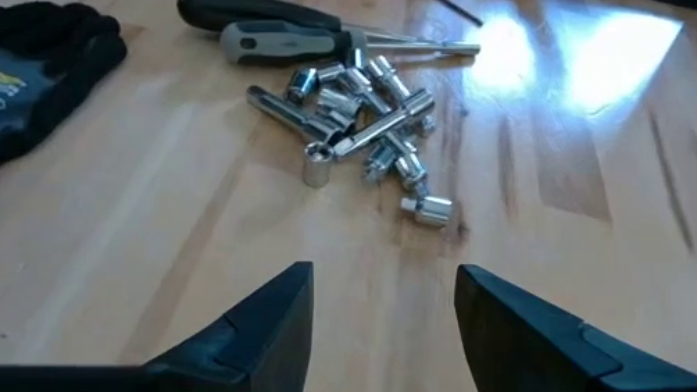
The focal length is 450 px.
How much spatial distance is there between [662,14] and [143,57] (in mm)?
518

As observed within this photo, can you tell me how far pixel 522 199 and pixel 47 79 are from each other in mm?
290

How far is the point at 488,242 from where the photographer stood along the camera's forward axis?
24.8 cm

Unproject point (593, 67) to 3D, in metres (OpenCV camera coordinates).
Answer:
(0.209, -0.110, 0.392)

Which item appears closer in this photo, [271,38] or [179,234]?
[179,234]

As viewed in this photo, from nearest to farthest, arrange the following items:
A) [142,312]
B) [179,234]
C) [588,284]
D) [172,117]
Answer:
[142,312] < [179,234] < [588,284] < [172,117]

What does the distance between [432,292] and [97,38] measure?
26.1 cm

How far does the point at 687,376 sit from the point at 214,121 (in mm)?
260

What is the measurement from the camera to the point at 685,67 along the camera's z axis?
1.367ft

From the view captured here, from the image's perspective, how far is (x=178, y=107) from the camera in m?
0.28

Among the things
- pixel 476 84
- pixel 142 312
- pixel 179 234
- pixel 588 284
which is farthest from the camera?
pixel 476 84

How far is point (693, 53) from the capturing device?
0.44 metres

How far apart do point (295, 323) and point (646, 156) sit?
326 mm

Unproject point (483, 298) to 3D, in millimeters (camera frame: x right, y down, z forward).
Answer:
(26, 20, 87)

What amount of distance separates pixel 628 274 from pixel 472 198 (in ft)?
0.30

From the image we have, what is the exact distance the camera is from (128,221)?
21.9 centimetres

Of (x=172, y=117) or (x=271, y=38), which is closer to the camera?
(x=172, y=117)

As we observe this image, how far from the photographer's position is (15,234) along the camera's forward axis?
204 mm

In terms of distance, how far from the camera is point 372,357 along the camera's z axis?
7.67 inches

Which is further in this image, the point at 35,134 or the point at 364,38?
the point at 364,38

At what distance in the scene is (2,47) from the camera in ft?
0.84

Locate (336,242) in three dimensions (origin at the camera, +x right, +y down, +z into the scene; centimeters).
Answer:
(-0.6, 2.4, 23.2)

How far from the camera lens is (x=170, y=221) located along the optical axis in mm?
223
